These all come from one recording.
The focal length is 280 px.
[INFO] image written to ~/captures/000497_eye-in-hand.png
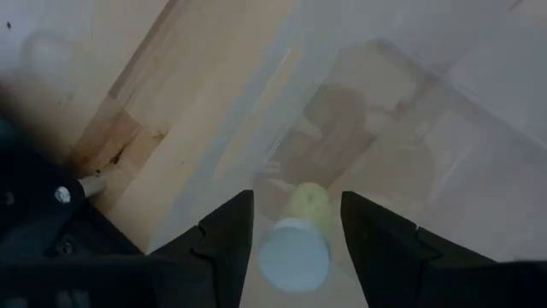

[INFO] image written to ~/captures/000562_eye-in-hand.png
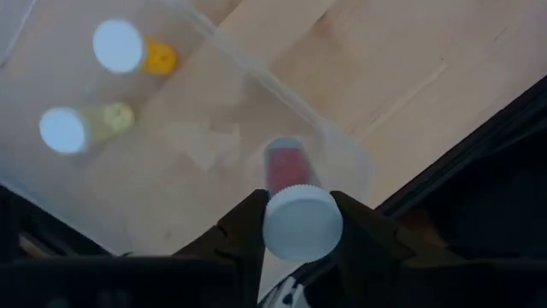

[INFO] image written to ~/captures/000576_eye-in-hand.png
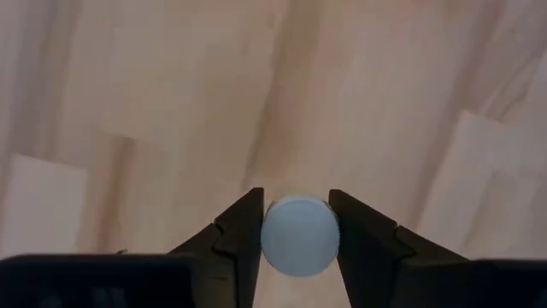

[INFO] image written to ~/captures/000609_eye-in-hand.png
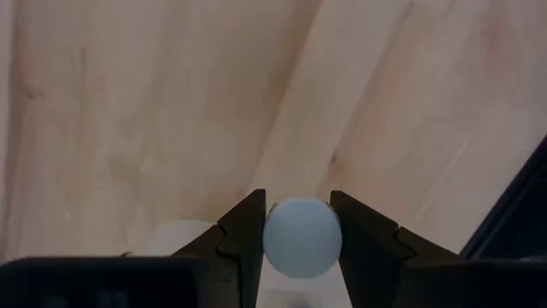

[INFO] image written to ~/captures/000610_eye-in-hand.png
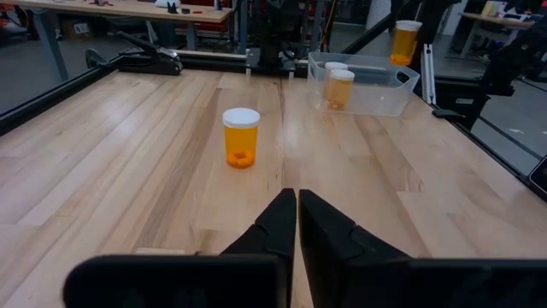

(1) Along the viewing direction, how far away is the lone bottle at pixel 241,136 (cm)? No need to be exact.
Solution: 34
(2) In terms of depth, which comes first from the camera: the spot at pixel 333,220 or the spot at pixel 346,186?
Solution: spot at pixel 333,220
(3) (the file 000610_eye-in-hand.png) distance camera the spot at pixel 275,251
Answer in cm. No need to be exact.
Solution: 6
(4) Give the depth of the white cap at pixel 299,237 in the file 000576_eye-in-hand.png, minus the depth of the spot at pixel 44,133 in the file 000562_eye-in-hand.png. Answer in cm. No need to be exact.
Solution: -6
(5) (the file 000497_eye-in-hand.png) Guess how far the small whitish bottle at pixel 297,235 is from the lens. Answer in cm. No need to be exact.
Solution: 9
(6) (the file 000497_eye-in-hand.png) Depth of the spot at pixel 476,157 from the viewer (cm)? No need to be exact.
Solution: 14
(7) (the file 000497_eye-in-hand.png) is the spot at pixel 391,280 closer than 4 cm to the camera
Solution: nope
